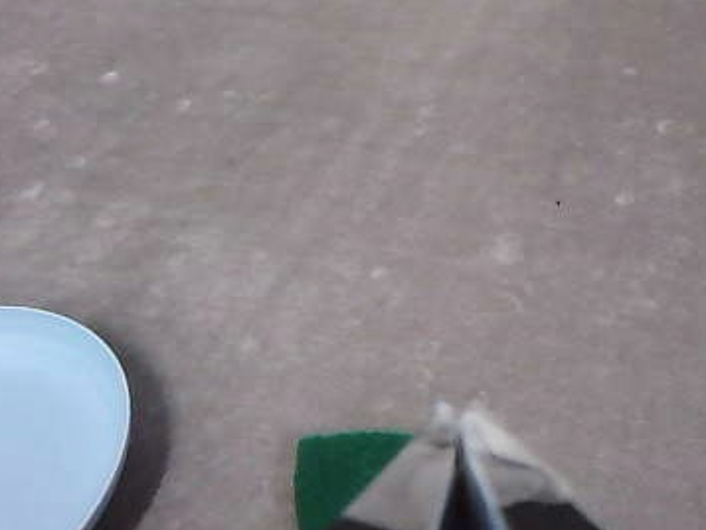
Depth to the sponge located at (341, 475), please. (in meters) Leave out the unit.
0.383
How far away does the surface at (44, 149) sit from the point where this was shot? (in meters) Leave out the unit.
0.654
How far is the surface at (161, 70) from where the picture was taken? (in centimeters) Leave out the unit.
71.8
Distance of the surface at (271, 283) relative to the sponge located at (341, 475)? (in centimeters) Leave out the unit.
16.7
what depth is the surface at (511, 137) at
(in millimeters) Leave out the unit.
597
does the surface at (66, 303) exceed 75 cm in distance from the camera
Nope.
